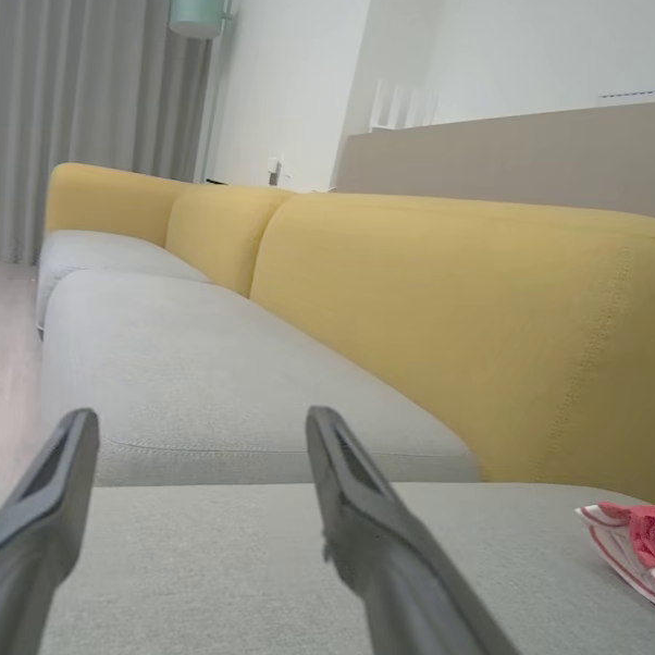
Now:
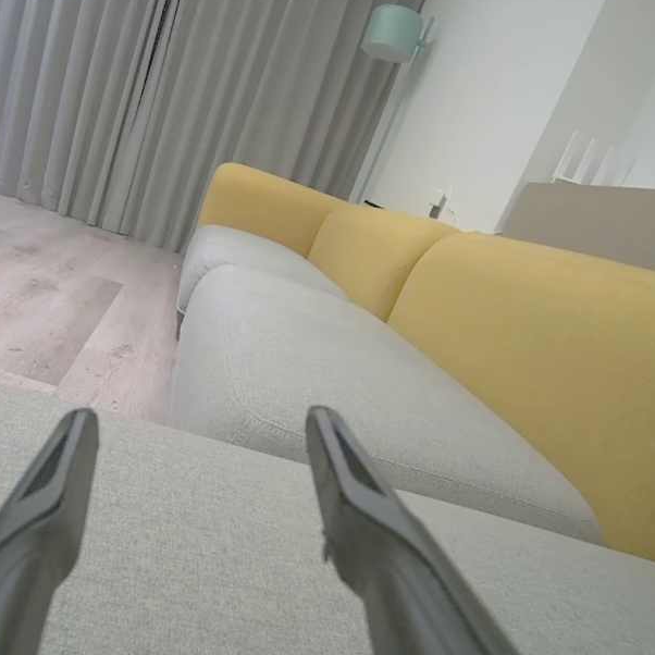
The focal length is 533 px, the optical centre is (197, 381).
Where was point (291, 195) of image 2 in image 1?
[134, 186]
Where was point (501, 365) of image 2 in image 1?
[357, 317]
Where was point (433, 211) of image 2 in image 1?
[272, 179]
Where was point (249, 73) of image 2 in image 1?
[65, 69]
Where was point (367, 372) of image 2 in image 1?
[226, 359]
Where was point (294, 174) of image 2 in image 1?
[134, 164]
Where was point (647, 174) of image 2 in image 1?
[450, 110]
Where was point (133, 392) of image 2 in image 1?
[2, 429]
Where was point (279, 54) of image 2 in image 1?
[90, 46]
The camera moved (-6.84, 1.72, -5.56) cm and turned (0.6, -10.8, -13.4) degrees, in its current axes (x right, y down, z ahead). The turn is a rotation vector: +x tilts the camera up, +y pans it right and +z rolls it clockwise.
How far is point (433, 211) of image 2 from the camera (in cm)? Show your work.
Match in image 1: (272, 179)
Lens distortion: small
Corrected for the turn = (272, 179) rotated by (-0.6, 10.8, 13.4) degrees = (425, 211)
Parallax in x = 425 - 433 = -8 px, too small to triangulate
Depth: about 226.8 cm
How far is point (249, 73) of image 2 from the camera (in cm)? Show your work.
Match in image 1: (65, 69)
Lens distortion: small
Corrected for the turn = (65, 69) rotated by (-0.6, 10.8, 13.4) degrees = (240, 71)
Parallax in x = 240 - 249 = -9 px, too small to triangulate
Depth: about 330.6 cm
